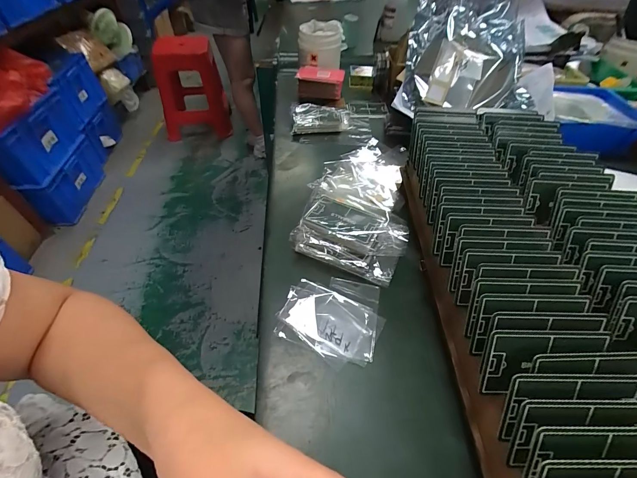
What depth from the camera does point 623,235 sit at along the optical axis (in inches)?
10.61

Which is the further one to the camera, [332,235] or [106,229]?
[106,229]

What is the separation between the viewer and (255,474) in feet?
0.480

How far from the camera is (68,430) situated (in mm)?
314

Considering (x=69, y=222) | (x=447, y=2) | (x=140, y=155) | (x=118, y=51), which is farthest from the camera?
(x=118, y=51)

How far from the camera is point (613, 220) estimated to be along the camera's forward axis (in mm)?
281

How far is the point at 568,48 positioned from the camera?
0.607m

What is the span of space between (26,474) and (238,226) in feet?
4.296

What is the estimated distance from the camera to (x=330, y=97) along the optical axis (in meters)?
0.644

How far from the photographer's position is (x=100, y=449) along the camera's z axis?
31.2 centimetres

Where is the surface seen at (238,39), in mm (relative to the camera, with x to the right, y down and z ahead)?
(-377, -942, 1424)

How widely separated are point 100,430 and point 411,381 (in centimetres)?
33.3

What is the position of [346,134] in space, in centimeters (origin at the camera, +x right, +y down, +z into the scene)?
(5.3, -19.7, 56.7)

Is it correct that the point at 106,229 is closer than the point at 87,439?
No

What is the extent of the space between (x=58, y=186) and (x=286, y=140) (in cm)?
127.9

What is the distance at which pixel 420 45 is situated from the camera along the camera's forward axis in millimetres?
599

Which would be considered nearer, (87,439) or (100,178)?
(87,439)

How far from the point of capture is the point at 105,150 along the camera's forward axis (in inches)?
67.29

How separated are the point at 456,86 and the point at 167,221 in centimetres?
137.8

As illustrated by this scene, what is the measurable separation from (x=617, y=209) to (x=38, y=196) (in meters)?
1.735

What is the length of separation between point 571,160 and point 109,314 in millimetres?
502

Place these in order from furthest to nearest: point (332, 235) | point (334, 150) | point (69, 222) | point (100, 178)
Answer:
point (100, 178) > point (69, 222) > point (334, 150) > point (332, 235)

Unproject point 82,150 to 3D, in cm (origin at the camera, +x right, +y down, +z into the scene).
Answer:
(-120.0, -45.2, 153.3)
